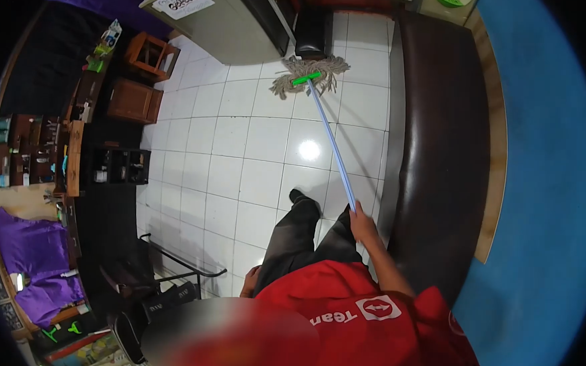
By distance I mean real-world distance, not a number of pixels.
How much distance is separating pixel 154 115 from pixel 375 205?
7.255ft

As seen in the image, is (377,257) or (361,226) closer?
(377,257)

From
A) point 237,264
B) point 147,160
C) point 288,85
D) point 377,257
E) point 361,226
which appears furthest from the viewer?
point 147,160

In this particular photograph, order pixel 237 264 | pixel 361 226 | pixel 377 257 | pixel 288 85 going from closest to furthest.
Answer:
pixel 377 257 < pixel 361 226 < pixel 288 85 < pixel 237 264

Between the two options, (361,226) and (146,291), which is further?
(146,291)

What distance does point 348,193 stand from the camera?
63.1 centimetres

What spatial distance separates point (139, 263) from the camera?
1.296 m

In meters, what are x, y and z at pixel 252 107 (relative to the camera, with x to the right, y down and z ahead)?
(-0.291, -0.548, 1.402)

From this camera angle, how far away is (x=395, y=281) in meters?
0.358

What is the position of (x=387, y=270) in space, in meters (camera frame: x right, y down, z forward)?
(0.207, 0.188, 0.381)

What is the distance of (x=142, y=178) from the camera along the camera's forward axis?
65.30 inches

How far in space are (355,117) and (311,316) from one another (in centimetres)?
116.0

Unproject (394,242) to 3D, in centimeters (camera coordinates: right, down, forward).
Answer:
(37.7, 21.5, 67.0)

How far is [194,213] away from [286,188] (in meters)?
0.866

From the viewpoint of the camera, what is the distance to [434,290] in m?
0.258

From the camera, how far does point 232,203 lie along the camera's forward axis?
145.3cm

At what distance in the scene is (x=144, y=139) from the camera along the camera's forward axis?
182.4cm

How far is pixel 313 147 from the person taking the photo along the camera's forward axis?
1.282 meters

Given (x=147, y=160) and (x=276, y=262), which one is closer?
(x=276, y=262)

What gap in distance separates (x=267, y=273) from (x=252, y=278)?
0.327ft

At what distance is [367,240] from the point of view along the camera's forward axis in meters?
0.471

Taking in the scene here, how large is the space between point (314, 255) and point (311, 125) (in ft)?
3.101

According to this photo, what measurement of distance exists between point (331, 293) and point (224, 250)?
134.5cm
